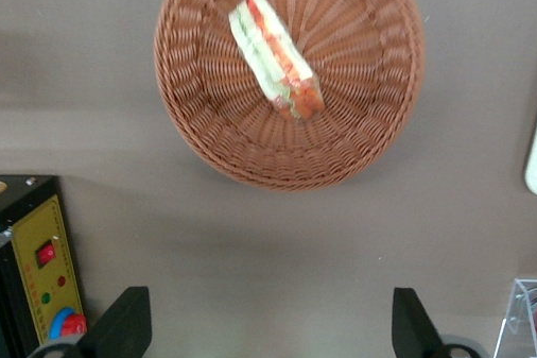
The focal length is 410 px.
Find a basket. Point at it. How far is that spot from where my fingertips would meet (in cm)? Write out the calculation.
Where the fingertips would meet: at (274, 293), depth ≈ 16.3 cm
Basket: at (197, 104), depth ≈ 49.4 cm
Forward = object depth − fingertip depth = 49.4 − 16.3 = 33.1 cm
Right of the fingertips ≈ -11.7 cm
Down from the fingertips ≈ -12.1 cm
Straight-line distance = √(forward² + right² + down²) = √(33.1² + (-11.7)² + (-12.1)²) = 37.1 cm
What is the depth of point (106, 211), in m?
0.572
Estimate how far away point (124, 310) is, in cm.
12.8
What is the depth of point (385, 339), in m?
0.643
